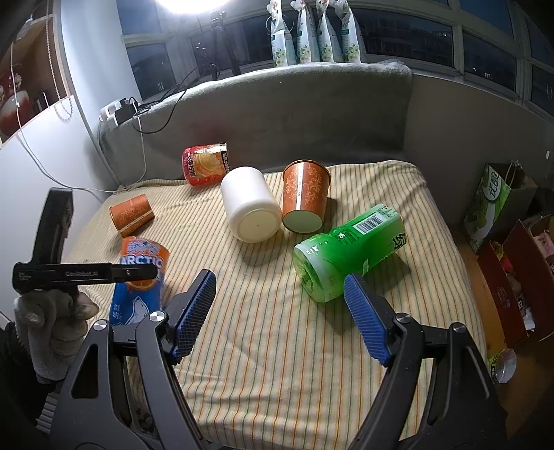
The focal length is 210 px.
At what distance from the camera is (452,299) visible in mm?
164

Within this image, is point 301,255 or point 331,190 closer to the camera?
point 301,255

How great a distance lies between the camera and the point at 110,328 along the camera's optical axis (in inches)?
2.43

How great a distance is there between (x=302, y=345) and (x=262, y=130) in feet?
1.299

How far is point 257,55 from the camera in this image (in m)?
0.918

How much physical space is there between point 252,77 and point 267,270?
0.354 m

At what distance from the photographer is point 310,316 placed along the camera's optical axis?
0.668 ft

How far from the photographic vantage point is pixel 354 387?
139 mm

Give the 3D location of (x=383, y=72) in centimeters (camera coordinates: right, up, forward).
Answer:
(19.6, 27.5, 29.4)

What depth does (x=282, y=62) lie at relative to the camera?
45.2cm

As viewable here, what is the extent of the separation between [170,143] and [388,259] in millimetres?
514

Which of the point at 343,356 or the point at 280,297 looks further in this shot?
the point at 280,297

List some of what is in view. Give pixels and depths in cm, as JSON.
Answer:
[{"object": "green cup", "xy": [346, 249], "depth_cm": 18.7}, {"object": "striped bed", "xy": [277, 346], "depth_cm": 18.6}, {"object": "smaller orange cup", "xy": [132, 215], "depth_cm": 34.4}, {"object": "red cup", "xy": [206, 163], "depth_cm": 39.7}, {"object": "white cup", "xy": [251, 208], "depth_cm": 25.3}, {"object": "orange patterned cup", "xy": [305, 201], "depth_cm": 25.8}]

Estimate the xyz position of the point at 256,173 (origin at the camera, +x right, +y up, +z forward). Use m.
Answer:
(-0.032, 0.066, 0.306)

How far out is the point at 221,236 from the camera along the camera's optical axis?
321 mm

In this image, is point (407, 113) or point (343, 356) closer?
point (343, 356)

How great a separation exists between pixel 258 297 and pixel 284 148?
0.323 metres

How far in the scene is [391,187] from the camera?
0.317 meters
